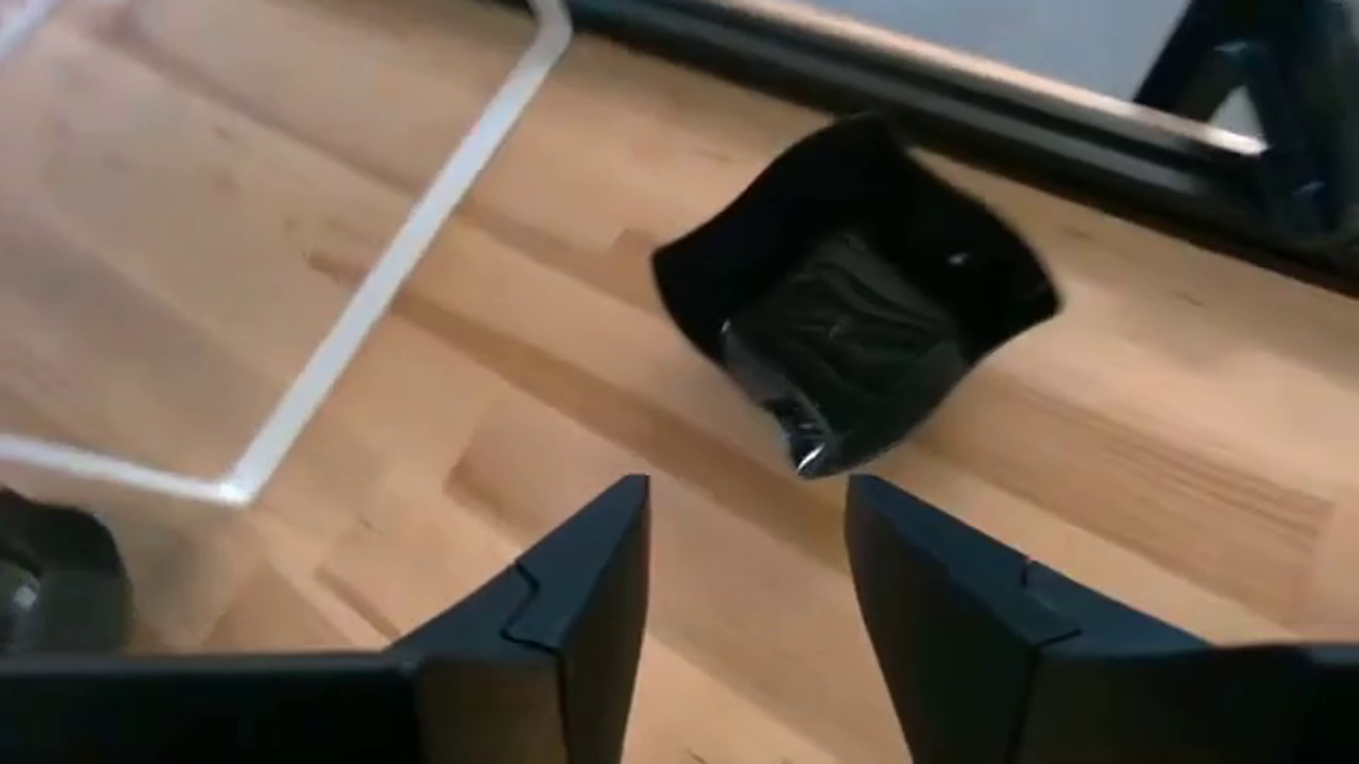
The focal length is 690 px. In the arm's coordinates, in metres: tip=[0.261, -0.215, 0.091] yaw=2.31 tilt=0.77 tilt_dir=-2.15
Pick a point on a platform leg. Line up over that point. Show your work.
Platform leg: at (1300, 128)
Where the gripper would land: (815, 576)
Error right in the image ≈ 0.141 m
Error up in the image ≈ 0.111 m
Image right, in the arm's axes = (cos(yaw), sin(yaw)) = (cos(2.31), sin(2.31)) = (-0.674, 0.739)
Image up, in the arm's axes = (-sin(yaw), cos(yaw)) = (-0.739, -0.674)
Move = error right × image right + error up × image up = 0.141 × (-0.674, 0.739) + 0.111 × (-0.739, -0.674) = (-0.177, 0.029) m
Target = tip + move = (0.261, -0.215) + (-0.177, 0.029) = (0.084, -0.186) m
Distance to move = √((-0.177)² + 0.029²) = 0.179 m
Already lined up (within 0.02 m)? 0.179 ≥ 0.02, so no
